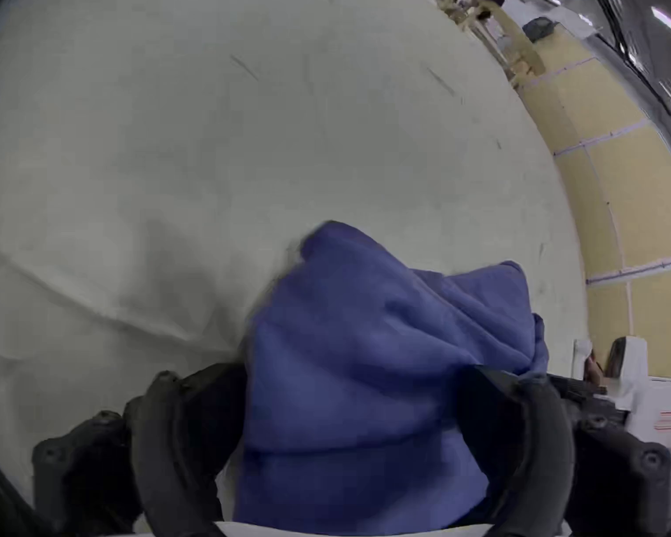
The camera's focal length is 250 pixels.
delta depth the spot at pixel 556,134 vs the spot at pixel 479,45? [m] around 0.73 m
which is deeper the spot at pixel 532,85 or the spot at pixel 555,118 the spot at pixel 532,85
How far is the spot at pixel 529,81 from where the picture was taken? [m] around 1.46 m
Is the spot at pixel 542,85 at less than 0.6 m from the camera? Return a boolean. false
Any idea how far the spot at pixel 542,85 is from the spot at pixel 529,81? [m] around 0.19 m
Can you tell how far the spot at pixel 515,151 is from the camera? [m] around 0.31 m
